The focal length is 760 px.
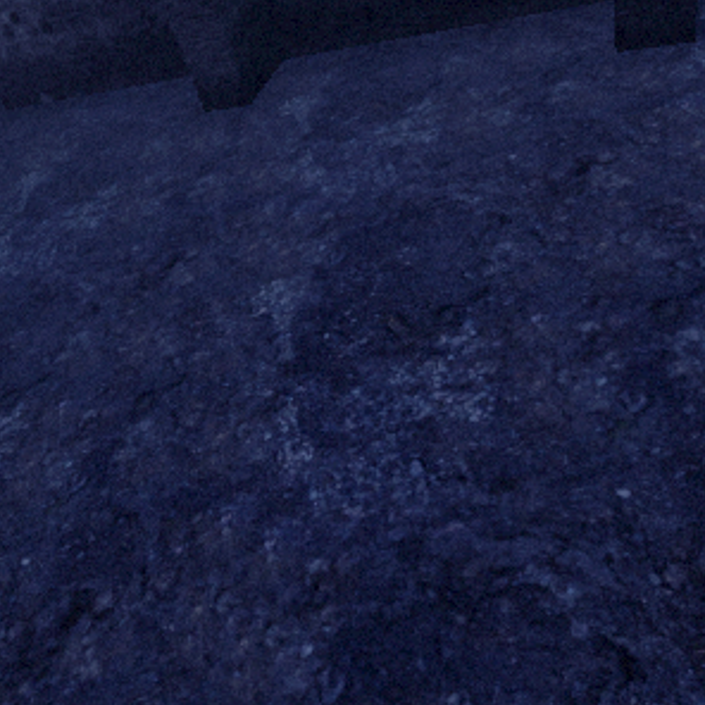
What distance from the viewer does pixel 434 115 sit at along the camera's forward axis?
7210 mm

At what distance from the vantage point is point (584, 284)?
16.5ft

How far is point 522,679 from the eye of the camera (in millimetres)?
3313

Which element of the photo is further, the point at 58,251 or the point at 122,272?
the point at 58,251

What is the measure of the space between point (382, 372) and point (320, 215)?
6.80 feet

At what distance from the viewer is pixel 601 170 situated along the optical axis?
19.4ft

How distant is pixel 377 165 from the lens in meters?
6.80

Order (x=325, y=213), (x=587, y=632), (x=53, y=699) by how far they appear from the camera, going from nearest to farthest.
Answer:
(x=587, y=632) < (x=53, y=699) < (x=325, y=213)

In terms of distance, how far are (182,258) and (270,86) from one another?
324 centimetres

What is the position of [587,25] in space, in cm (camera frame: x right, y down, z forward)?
(217, -313, 776)

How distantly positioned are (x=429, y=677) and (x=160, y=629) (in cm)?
139

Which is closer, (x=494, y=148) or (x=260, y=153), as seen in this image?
(x=494, y=148)

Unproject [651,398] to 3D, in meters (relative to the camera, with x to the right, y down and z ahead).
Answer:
(1.52, 0.25, 4.26)

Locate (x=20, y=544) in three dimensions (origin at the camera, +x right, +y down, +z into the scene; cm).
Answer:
(-207, 119, 446)

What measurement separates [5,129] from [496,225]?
782cm

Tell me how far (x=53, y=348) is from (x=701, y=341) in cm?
456

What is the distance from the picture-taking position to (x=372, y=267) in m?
5.70

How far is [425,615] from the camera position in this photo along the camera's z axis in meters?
3.61

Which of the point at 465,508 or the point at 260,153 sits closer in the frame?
the point at 465,508

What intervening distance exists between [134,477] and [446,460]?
1.93m

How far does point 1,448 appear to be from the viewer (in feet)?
17.0

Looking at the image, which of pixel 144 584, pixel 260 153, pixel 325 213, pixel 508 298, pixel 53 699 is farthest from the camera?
pixel 260 153

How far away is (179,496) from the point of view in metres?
4.47
